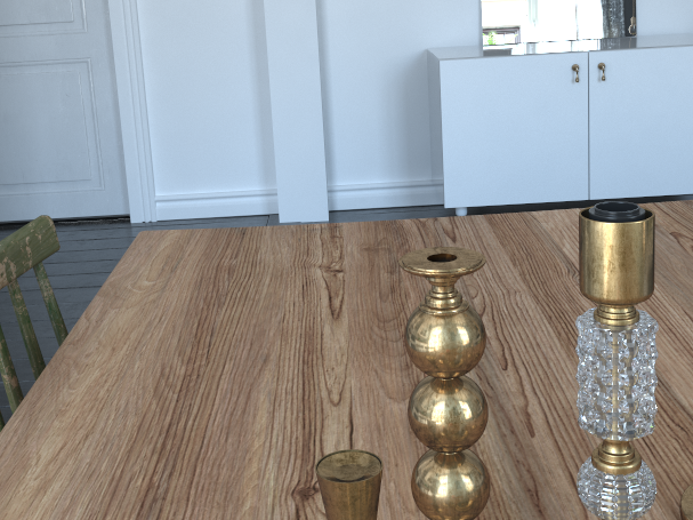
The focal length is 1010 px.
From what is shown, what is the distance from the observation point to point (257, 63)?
4531 mm

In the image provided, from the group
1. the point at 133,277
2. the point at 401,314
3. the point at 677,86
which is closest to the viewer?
the point at 401,314

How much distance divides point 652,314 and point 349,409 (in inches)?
16.8

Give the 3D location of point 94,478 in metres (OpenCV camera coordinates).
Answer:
(-0.22, 0.19, 0.91)

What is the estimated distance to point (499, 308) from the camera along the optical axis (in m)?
1.28

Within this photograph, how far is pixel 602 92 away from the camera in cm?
404

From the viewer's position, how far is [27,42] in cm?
454

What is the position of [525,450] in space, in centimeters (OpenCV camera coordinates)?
(16, 17, 92)

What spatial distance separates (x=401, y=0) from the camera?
4.46 metres

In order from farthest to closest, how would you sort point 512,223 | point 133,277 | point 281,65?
1. point 281,65
2. point 512,223
3. point 133,277

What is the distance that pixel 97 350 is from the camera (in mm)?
1199

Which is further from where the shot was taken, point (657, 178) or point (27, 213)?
point (27, 213)

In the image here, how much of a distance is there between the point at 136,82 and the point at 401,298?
11.4ft

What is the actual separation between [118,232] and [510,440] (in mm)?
3814

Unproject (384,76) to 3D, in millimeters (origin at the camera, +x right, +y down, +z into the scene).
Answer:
(173, -842, 4557)

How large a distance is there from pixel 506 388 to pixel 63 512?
0.45 metres

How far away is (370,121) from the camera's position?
182 inches

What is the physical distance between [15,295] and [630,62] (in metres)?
3.22

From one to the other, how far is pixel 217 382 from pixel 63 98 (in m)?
3.81

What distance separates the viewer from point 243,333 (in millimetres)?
1237

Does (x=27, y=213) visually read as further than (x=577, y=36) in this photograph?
Yes

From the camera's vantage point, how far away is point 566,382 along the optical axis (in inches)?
41.5

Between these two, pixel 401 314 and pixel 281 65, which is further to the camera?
pixel 281 65
